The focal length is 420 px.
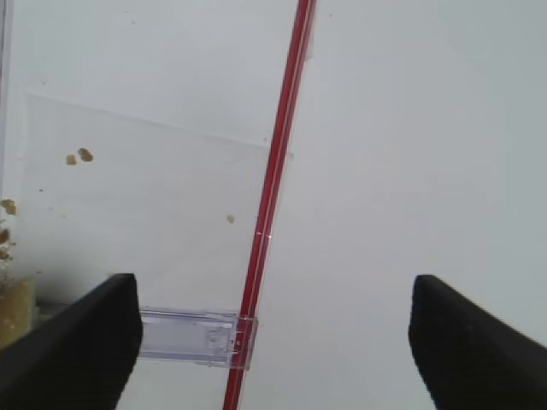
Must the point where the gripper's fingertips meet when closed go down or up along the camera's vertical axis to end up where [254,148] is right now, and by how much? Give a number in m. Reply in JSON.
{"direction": "up", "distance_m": 0.061}

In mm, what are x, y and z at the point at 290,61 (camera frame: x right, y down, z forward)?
(9, -79, 253)

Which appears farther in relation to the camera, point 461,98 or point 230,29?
point 461,98

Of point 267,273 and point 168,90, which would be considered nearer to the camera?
point 168,90

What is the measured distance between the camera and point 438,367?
0.336 feet

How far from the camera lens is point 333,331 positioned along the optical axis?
11.94 inches

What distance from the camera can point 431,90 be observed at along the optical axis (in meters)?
0.272

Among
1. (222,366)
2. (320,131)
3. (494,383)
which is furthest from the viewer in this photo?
(222,366)

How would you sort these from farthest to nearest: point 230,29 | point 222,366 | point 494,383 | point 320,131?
point 222,366 → point 320,131 → point 230,29 → point 494,383

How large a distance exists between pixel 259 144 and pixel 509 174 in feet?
0.585

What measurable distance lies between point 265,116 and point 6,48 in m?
0.147

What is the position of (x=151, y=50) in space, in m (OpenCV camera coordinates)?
(-0.071, -0.081, 0.240)

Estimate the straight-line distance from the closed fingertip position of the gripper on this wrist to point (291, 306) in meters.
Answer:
0.180

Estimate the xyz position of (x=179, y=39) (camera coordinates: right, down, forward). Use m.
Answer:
(-0.056, -0.088, 0.241)

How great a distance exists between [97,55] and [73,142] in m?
0.052

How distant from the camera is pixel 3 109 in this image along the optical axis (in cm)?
23.5

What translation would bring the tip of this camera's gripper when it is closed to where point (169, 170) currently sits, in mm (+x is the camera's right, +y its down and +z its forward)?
(-65, -46, 138)

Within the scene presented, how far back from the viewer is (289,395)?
311 millimetres

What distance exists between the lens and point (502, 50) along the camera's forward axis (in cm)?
27.3

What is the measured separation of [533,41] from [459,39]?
5.3 cm

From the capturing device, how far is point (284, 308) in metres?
0.293

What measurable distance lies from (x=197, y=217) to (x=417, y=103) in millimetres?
160

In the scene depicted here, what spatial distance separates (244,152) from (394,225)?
11.6 centimetres

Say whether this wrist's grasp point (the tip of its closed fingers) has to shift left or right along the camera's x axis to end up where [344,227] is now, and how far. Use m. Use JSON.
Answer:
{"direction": "right", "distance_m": 0.047}

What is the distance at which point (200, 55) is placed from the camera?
0.803 feet

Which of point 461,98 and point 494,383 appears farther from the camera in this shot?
point 461,98

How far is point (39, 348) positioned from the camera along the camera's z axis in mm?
80
